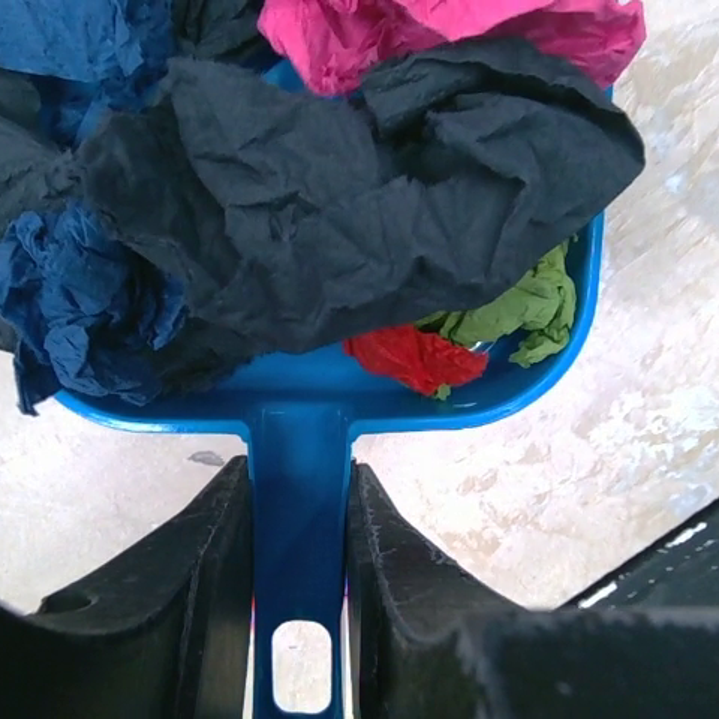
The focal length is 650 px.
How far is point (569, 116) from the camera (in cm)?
10.1
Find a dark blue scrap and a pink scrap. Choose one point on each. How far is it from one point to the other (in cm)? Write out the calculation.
Dark blue scrap: at (90, 306), depth ≈ 10.1 cm
Pink scrap: at (337, 36), depth ≈ 10.2 cm
Difference in the image plane ≈ 5.8 cm
Depth difference = 10.2 - 10.1 = 0.1 cm
Total distance = sqrt(difference in the image plane^2 + depth difference^2) = sqrt(5.8^2 + 0.1^2) = 5.8 cm
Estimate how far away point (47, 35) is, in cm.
10.8
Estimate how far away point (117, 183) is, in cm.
9.1
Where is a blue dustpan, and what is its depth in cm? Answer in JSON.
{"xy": [301, 403], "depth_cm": 13.0}
